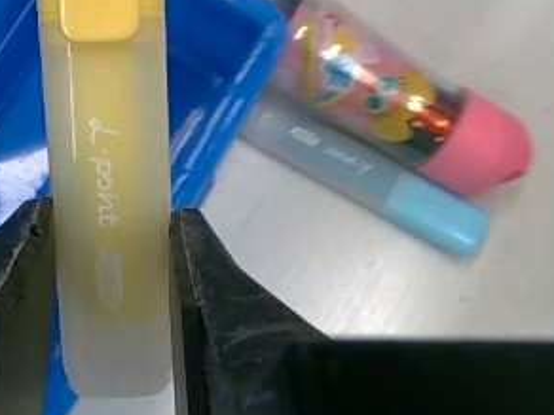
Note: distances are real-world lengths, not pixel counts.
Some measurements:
Prompt: how far apart point <342, 194> and point <486, 360>
Response: Approximately 31.9cm.

Prompt: What's the distance to point <412, 317> from the camera position?
Response: Approximately 35.6cm.

Prompt: How far is point <350, 36> from where the picture was taken?
Response: Approximately 31.5cm.

